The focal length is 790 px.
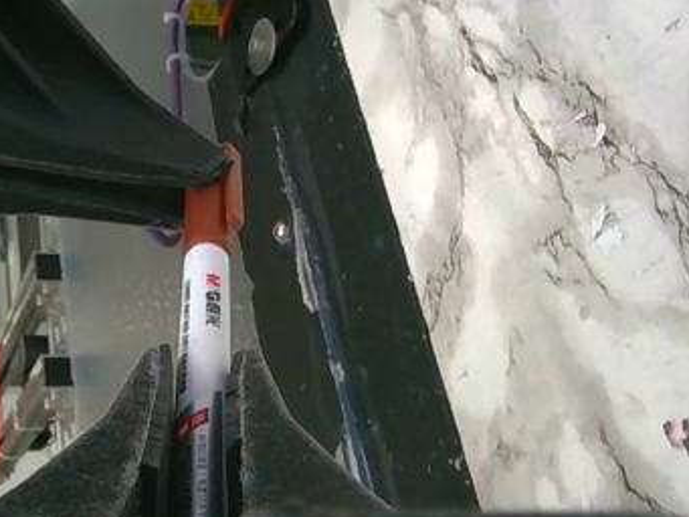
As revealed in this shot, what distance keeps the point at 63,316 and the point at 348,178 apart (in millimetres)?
525

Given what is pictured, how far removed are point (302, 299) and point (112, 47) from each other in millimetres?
382

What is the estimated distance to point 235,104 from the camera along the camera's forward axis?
458 millimetres

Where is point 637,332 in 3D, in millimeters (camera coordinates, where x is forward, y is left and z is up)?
(235, -82, -21)

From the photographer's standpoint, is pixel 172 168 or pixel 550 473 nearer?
pixel 172 168

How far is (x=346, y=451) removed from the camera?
34.7 centimetres

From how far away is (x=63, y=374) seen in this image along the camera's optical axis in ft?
2.476

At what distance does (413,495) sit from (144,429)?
23.5 cm

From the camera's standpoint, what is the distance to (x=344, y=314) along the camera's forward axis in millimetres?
360

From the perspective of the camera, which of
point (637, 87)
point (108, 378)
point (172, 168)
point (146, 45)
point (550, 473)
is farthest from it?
point (108, 378)

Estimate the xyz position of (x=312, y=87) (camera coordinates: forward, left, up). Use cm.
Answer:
(39.1, 1.7, 8.4)

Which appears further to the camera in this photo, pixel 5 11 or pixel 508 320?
pixel 508 320

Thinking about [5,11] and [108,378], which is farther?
[108,378]

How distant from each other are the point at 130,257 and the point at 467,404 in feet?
1.287

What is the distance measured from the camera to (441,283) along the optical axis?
1.002 ft

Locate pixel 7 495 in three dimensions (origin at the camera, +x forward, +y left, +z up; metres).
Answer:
(0.078, 0.035, -0.025)

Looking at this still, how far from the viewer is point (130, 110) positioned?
186 mm

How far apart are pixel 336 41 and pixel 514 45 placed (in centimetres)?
11.9

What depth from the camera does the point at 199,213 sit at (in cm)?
17.9

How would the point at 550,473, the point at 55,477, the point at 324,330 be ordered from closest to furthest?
the point at 55,477 < the point at 550,473 < the point at 324,330

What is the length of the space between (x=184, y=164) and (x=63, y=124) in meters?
0.029

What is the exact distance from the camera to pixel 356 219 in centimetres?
35.4

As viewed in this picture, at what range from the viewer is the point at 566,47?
0.259 m
